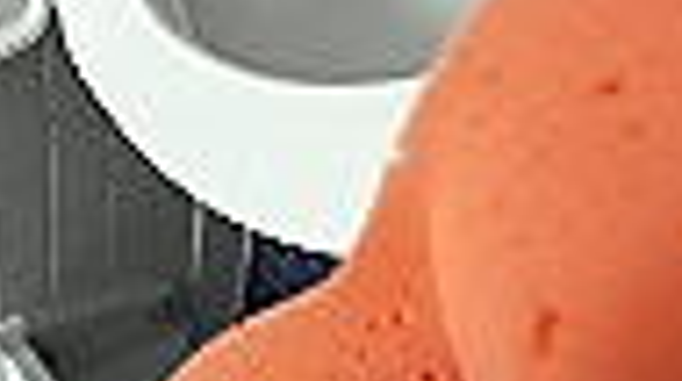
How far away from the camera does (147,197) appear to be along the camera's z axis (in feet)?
3.298

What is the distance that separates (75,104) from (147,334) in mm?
443

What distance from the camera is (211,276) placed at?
1.203 meters

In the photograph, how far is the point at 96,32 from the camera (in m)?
0.421

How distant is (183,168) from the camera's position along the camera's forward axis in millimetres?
372

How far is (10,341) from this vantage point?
3.035 ft

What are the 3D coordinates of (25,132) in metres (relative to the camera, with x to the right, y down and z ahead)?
(-0.393, -0.074, 0.821)

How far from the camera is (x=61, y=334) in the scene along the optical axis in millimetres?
979

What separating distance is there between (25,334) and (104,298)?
12.4 cm

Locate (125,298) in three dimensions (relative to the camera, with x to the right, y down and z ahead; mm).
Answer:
(-340, 170, 1051)

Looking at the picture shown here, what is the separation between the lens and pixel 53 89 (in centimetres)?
81.8

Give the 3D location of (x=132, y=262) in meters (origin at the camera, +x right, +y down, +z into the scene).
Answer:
(-0.330, 0.113, 1.050)

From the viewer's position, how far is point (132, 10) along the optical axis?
1.282 feet

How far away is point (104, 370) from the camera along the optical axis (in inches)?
42.32
